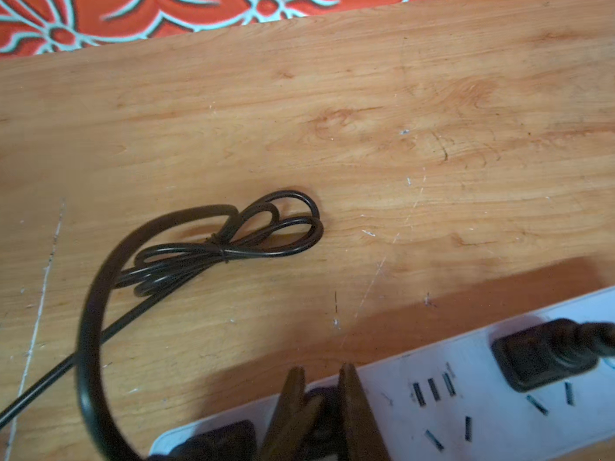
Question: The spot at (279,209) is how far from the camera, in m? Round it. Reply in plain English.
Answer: Relative to the camera, the spot at (279,209) sits at a depth of 0.20 m.

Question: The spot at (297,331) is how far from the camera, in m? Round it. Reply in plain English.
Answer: Relative to the camera, the spot at (297,331) sits at a depth of 0.16 m.

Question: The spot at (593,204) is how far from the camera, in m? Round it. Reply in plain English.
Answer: Relative to the camera, the spot at (593,204) sits at a depth of 0.17 m.

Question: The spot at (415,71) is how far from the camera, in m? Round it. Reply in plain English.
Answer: Relative to the camera, the spot at (415,71) sits at a depth of 0.24 m.

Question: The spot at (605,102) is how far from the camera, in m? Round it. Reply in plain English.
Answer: Relative to the camera, the spot at (605,102) sits at a depth of 0.21 m.

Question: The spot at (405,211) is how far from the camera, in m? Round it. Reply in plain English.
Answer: Relative to the camera, the spot at (405,211) sits at a depth of 0.18 m.

